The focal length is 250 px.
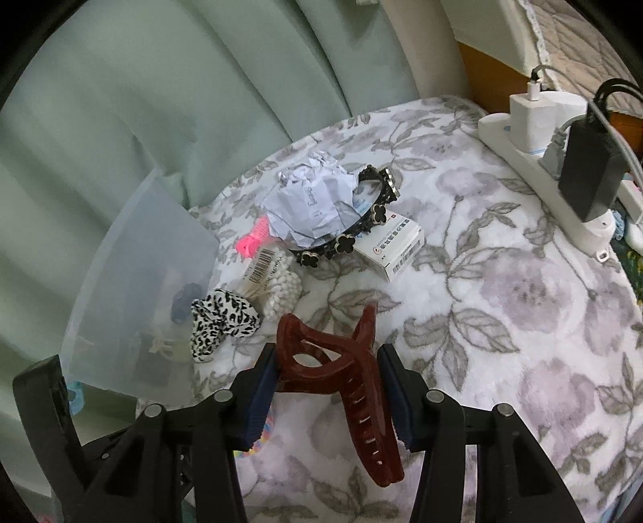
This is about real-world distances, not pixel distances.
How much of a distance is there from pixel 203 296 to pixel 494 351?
13.43 inches

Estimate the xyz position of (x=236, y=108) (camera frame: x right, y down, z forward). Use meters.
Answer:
(-0.156, -0.302, 0.328)

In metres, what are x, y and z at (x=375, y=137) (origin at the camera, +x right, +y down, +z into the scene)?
(0.072, -0.213, 0.311)

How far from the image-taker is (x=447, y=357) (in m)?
0.142

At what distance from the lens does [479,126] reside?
19.8 centimetres

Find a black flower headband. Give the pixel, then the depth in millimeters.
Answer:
[349,237], 188 millimeters

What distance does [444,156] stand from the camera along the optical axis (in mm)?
229

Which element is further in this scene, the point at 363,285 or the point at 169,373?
the point at 169,373

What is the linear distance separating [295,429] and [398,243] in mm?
163

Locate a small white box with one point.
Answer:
[392, 245]

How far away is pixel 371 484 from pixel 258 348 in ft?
0.517

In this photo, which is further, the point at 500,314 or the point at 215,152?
the point at 215,152

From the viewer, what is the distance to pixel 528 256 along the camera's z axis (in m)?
0.140

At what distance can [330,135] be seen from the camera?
0.371 metres

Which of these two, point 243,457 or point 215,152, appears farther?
point 215,152

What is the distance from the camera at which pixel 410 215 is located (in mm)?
213

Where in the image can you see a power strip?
[542, 165]

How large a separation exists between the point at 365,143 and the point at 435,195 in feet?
0.540

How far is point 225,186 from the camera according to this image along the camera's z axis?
1.550 feet

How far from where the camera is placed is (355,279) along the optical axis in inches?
8.25
